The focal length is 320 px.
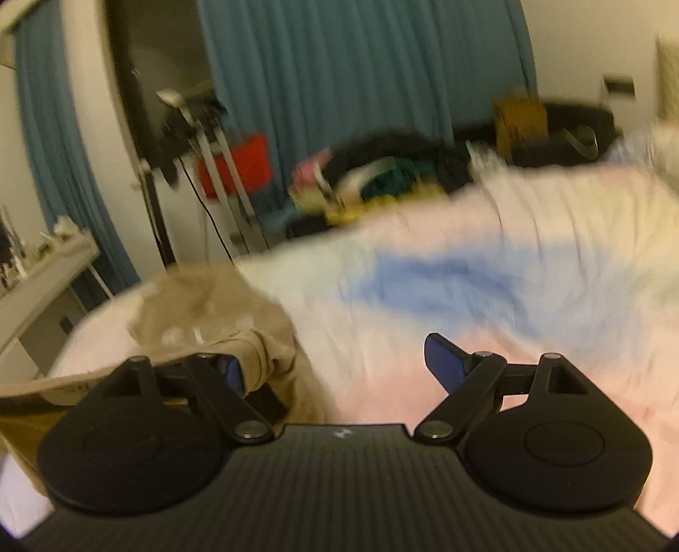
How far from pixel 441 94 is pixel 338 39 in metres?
0.528

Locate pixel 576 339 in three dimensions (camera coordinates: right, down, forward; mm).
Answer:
(241, 76, 259)

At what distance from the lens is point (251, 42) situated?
1.016 metres

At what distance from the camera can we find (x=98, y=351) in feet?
1.335

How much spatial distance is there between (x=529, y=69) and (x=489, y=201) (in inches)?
53.36

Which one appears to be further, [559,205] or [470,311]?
[559,205]

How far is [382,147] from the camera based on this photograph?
1071mm

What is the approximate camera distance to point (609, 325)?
10.06 inches

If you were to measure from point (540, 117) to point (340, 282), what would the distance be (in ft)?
4.514

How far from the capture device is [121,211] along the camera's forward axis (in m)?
1.560

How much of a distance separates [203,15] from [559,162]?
1516 mm

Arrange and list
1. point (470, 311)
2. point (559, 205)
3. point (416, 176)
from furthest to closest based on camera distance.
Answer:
point (416, 176), point (559, 205), point (470, 311)

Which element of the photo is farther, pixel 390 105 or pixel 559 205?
pixel 390 105

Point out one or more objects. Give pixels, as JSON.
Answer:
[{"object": "tan sweatshirt", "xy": [221, 319]}]

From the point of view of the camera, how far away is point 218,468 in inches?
1.79

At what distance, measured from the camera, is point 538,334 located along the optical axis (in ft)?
0.930

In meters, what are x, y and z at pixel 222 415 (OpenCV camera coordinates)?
(-0.027, 0.033, 0.061)

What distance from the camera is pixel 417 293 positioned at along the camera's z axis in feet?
1.310
